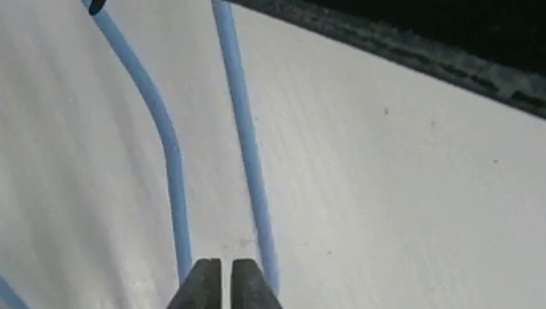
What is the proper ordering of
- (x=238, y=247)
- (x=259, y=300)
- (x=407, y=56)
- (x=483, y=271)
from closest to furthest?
(x=407, y=56)
(x=259, y=300)
(x=238, y=247)
(x=483, y=271)

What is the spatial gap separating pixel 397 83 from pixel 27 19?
0.412ft

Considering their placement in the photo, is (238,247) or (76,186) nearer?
(76,186)

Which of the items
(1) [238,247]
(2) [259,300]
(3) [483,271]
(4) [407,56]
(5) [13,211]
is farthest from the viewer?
(3) [483,271]

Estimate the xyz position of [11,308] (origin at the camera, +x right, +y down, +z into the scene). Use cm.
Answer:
(-7.1, 4.2, 18.0)

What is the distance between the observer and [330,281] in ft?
0.741

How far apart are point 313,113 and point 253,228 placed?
0.144 ft

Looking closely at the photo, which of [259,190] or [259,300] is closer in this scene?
[259,300]

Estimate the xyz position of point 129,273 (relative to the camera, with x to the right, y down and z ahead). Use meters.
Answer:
(-0.042, 0.035, 0.195)

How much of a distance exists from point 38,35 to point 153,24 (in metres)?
0.034

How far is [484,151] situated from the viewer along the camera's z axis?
26.1 cm

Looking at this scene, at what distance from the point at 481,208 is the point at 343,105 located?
69mm

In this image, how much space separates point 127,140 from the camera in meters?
0.198

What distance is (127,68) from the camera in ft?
0.657

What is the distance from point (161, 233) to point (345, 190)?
0.066 metres

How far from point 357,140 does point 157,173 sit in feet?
0.235

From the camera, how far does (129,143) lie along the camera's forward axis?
0.199 m

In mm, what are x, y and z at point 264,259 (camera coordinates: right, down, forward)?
(-3, 33, 216)

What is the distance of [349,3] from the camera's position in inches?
2.52

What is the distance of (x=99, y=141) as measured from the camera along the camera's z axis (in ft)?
0.638

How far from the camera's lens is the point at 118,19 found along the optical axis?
0.656 feet

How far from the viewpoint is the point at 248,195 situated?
21.5 centimetres

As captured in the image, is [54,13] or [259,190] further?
[259,190]
